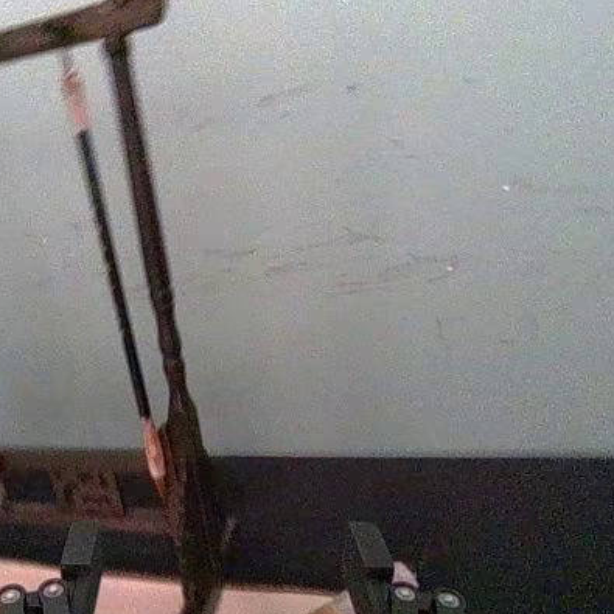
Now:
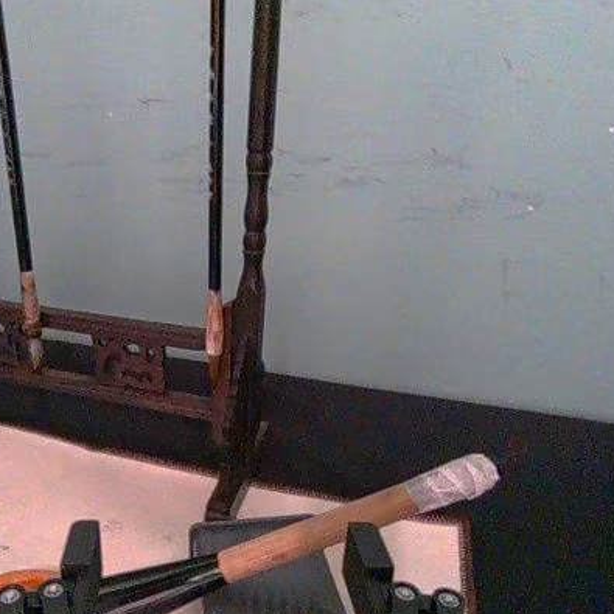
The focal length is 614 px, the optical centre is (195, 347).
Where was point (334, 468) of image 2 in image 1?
[307, 555]
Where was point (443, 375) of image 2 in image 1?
[407, 434]
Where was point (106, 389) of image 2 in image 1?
[70, 516]
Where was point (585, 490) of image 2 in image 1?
[554, 539]
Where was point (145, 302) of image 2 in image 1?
[111, 406]
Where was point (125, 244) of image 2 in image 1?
[81, 356]
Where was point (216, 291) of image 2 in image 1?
[148, 418]
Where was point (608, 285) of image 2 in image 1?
[541, 328]
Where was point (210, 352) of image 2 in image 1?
[154, 473]
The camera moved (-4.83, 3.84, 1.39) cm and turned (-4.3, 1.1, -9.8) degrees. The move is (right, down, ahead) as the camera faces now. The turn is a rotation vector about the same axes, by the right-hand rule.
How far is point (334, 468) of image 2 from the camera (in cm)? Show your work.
Same point in image 1: (307, 555)
Lens distortion: small
Without the rotation = (307, 555) rotated by (4.3, -1.1, 9.8) degrees = (260, 519)
Disparity in x = 260 - 334 = -74 px
Pixels from centre = 260 - 195 = 65 px
Depth = (focal length · move right - pixels from centre · move ahead) / disparity = (614 · (-4.83) - 65 · 1.39) / (-74) = (-2965.62 - 90.35) / (-74) = -3055.97 / (-74) = 41.3 cm
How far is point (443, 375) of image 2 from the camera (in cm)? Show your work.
Same point in image 1: (407, 434)
Lens distortion: small
Without the rotation = (407, 434) rotated by (4.3, -1.1, 9.8) degrees = (378, 420)
Disparity in x = 378 - 443 = -65 px
Pixels from centre = 378 - 195 = 183 px
Depth = (focal length · move right - pixels from centre · move ahead) / disparity = (614 · (-4.83) - 183 · 1.39) / (-65) = (-2965.62 - 254.37) / (-65) = -3219.99 / (-65) = 49.5 cm
